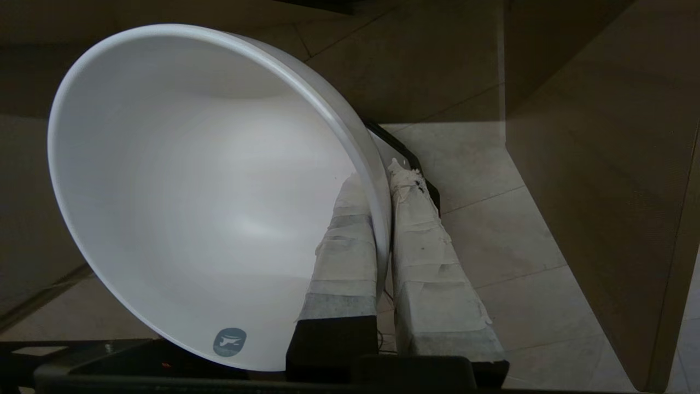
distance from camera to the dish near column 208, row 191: 6.7in
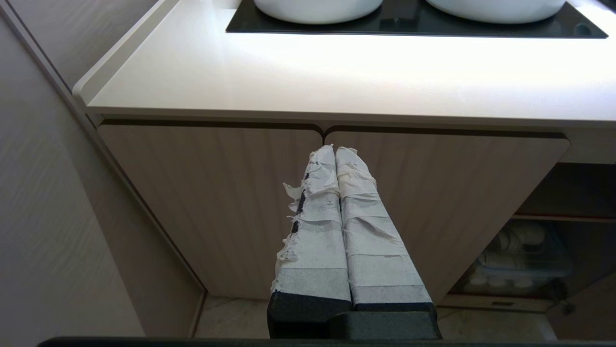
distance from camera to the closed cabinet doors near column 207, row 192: 27.3in
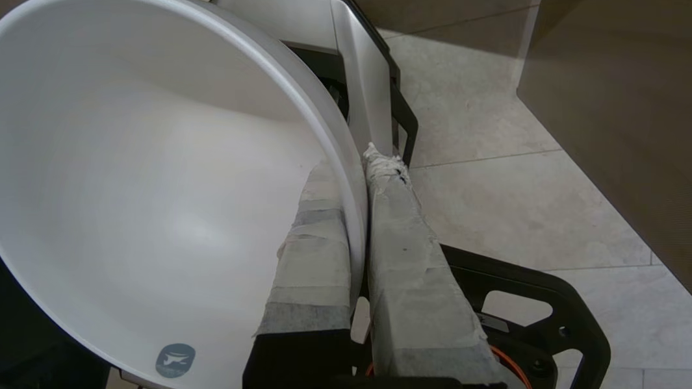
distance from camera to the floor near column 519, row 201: 43.8in
